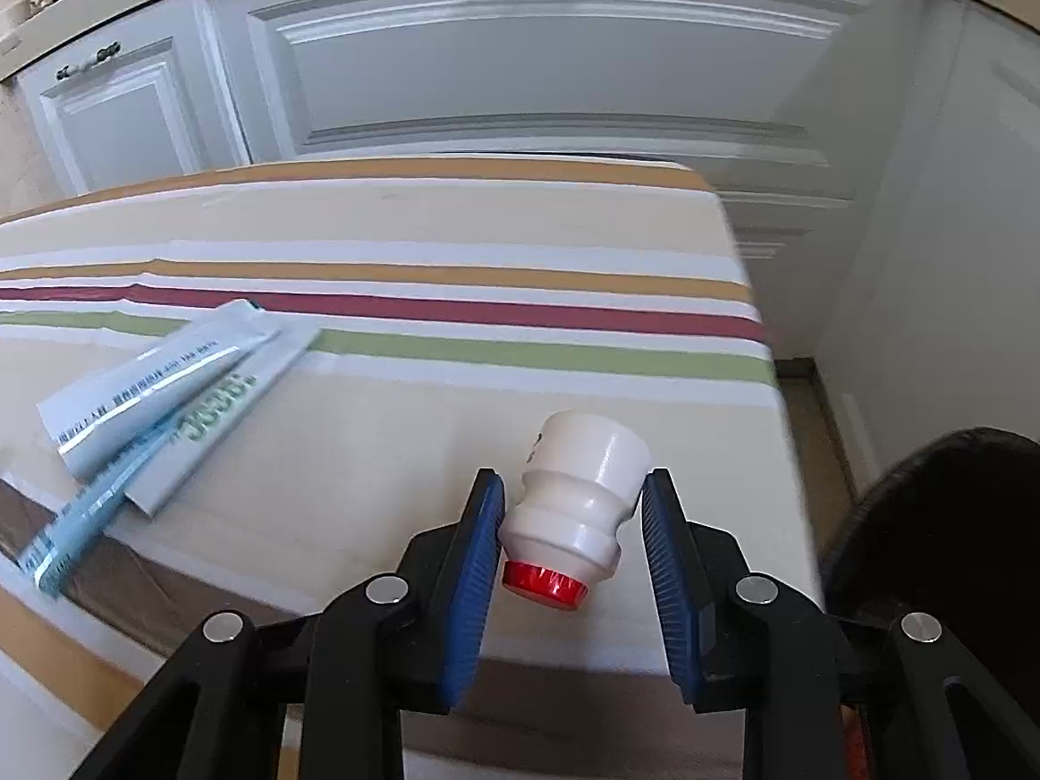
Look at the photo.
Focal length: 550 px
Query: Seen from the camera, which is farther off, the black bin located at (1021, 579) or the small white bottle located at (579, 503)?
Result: the black bin
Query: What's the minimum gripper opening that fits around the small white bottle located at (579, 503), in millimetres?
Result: 21 millimetres
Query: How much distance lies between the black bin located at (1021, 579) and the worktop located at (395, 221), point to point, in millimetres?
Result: 432 millimetres
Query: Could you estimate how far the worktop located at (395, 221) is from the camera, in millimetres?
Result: 245 millimetres
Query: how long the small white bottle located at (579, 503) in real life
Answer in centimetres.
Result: 4.0 centimetres
